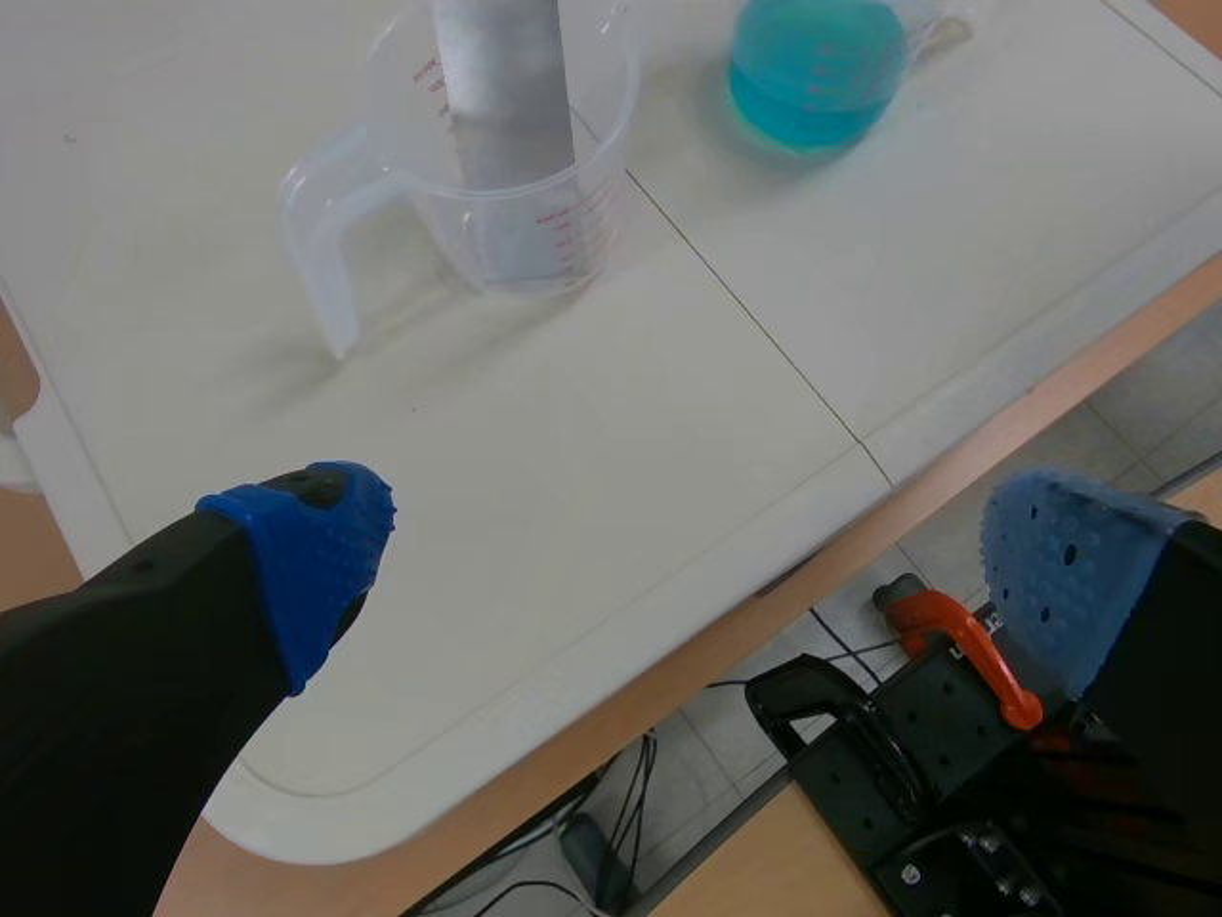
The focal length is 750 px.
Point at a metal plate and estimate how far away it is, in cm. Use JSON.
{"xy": [495, 77], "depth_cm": 25.9}
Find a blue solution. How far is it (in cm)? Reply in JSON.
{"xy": [812, 77], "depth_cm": 29.9}
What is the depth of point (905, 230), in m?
0.321
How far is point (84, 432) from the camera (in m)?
0.287
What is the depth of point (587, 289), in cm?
31.1
